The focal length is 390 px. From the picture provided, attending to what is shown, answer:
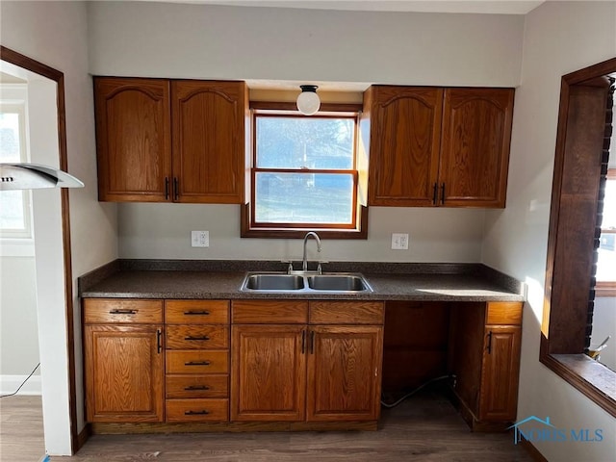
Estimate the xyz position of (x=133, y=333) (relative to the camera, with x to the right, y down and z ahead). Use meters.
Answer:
(-1.03, 0.60, 2.33)

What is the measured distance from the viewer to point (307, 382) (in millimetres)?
2404

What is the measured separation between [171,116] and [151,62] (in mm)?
334

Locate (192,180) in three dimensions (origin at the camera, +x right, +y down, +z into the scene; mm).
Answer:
(-730, -321, 2506)

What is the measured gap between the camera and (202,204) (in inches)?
109

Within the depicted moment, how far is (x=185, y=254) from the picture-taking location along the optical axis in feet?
9.39

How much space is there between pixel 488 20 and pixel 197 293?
7.96ft

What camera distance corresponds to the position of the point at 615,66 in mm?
1771

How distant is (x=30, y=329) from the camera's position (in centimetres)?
289

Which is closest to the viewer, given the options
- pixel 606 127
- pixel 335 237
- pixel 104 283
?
pixel 606 127

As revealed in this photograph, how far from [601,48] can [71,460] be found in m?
3.46

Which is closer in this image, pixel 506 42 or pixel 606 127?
pixel 606 127

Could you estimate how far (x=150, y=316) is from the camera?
7.62 ft

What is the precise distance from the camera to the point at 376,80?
8.08ft

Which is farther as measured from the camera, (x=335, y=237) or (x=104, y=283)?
(x=335, y=237)

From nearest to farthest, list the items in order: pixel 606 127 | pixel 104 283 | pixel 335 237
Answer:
pixel 606 127
pixel 104 283
pixel 335 237

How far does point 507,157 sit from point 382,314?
1305 mm

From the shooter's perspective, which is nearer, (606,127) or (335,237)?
(606,127)

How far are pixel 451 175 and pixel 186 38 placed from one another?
1857mm

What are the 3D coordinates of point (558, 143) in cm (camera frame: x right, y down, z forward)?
(134, -46, 210)

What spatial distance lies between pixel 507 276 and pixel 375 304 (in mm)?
917

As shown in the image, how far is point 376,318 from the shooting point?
238 centimetres

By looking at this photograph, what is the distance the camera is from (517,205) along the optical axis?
98.3 inches
